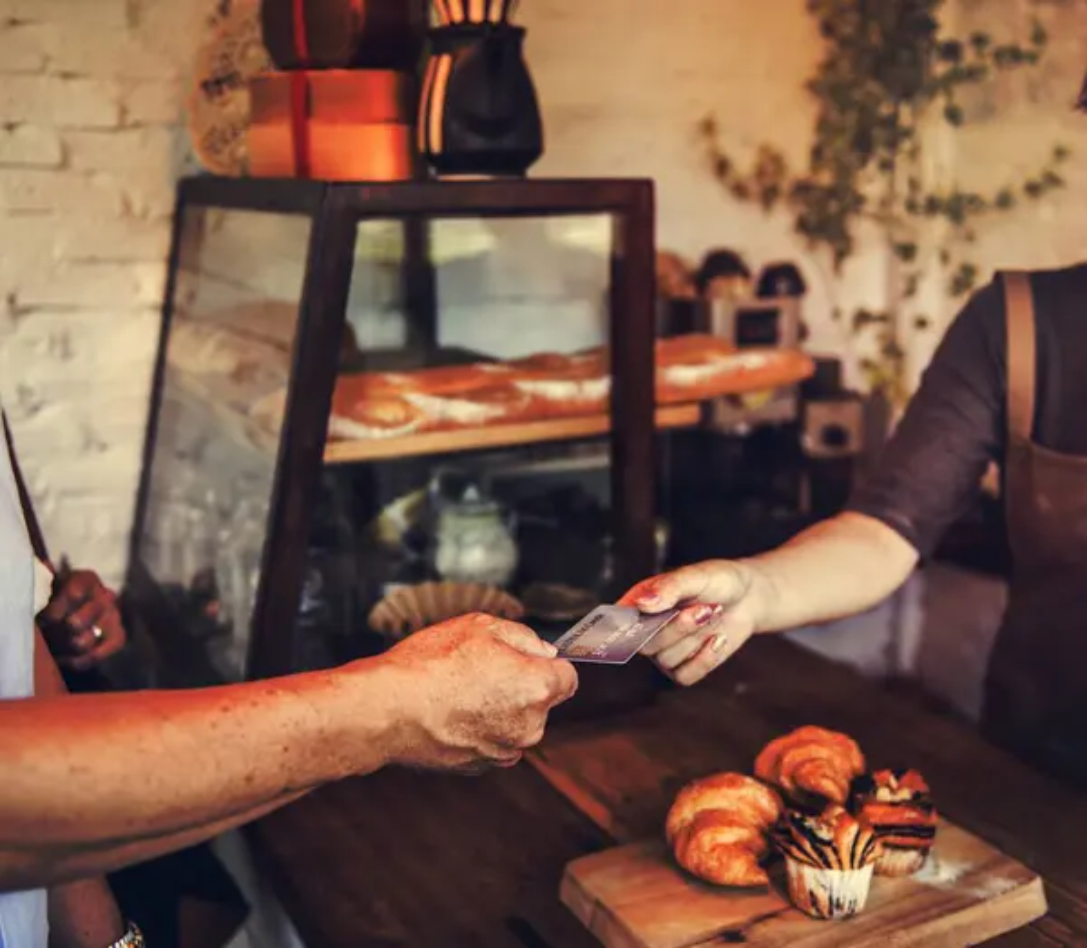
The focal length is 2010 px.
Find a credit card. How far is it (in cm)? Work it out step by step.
Pixel: (611, 635)
Endpoints: (558, 649), (678, 613)
Apparent span = √((678 - 558)² + (649 - 613)²) = 125 px
Actual span ≈ 7.8 cm
Distance = focal length × actual span / apparent span = 2010 × 7.8 / 125 = 125.4 cm
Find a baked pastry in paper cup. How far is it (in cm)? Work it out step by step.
Pixel: (828, 861)
Endpoints: (814, 816), (845, 918)
Apparent span = √((845 - 814)² + (918 - 816)²) = 107 px
Actual span ≈ 6.8 cm
Distance = focal length × actual span / apparent span = 2010 × 6.8 / 107 = 127.7 cm
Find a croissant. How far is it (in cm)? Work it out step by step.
Pixel: (723, 829)
Endpoints: (712, 881), (734, 774)
Apparent span = √((734 - 712)² + (881 - 774)²) = 109 px
Actual span ≈ 7.3 cm
Distance = focal length × actual span / apparent span = 2010 × 7.3 / 109 = 134.6 cm
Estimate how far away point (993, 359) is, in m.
1.550
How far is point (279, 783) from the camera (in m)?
1.094
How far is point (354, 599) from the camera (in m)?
1.686
